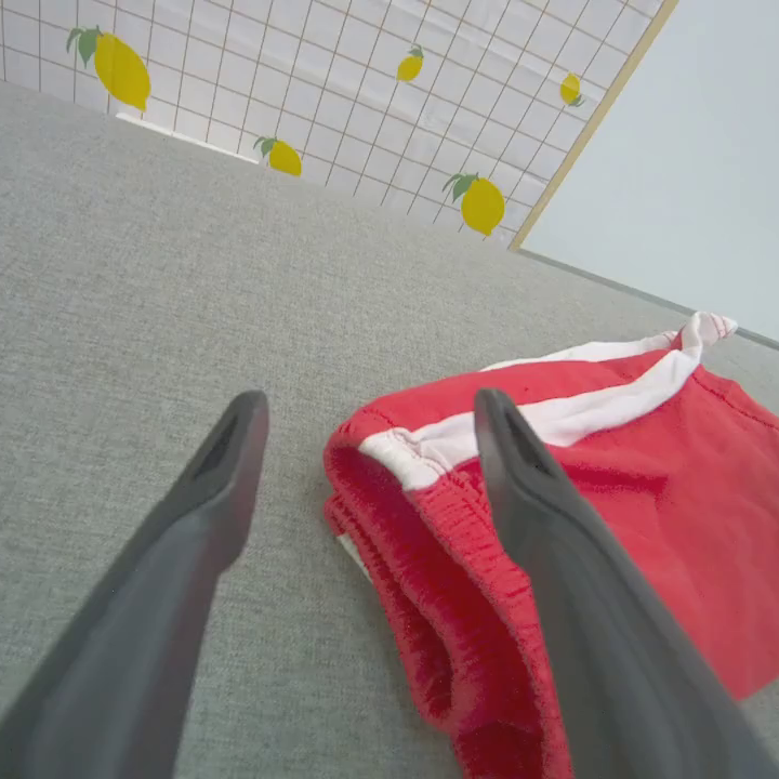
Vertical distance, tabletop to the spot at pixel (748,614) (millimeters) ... 23
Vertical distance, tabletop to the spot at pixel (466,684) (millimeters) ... 30
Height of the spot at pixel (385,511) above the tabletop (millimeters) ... 29
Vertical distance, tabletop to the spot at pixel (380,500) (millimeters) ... 29
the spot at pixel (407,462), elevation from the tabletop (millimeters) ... 43
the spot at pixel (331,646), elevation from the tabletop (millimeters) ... 0
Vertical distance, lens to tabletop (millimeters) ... 154
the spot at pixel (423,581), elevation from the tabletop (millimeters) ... 30
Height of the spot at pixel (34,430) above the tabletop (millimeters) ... 0
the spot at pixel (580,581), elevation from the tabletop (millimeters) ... 102
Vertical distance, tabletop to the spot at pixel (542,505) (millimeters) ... 98
